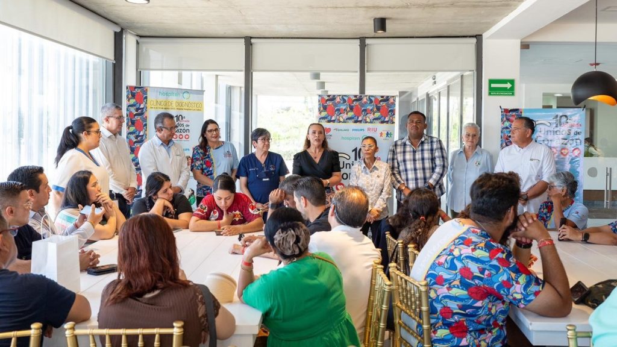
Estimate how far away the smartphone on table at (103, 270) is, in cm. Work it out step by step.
Edges: (86, 272), (117, 267)
Real size ≈ 15.8 cm
Size in the image = √((117 − 86)² + (272 − 267)²) = 31 px
Focal length ≈ 570 px
Distance from the camera = focal length × real size ÷ size in the image = 570 × 15.8 ÷ 31 = 290.5 cm
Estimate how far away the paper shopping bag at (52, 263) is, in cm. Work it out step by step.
Edges: (73, 235), (73, 292)
Real size ≈ 22.9 cm
Size in the image = 292 − 235 = 57 px
Distance from the camera = focal length × real size ÷ size in the image = 570 × 22.9 ÷ 57 = 229.0 cm
